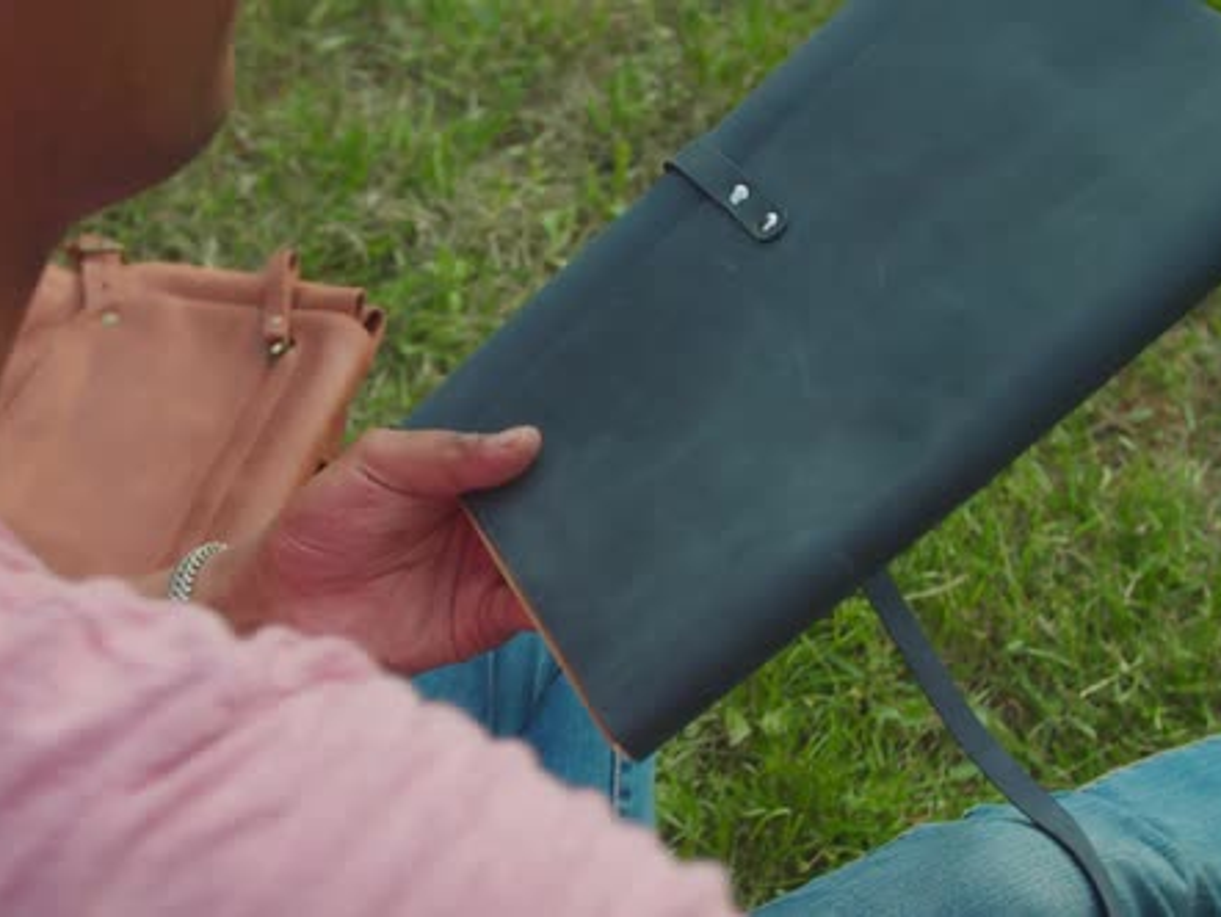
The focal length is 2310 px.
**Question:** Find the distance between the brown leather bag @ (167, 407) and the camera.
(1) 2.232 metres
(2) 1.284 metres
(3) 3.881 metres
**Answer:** 2

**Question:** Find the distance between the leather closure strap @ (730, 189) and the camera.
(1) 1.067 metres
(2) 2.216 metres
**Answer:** 1

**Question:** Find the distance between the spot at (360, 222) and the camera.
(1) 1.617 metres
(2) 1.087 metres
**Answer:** 1

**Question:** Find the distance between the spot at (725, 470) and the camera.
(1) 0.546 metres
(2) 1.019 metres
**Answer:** 2

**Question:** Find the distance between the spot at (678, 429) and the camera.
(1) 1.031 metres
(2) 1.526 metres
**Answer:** 1

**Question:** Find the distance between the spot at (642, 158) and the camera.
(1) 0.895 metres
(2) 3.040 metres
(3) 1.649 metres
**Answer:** 3

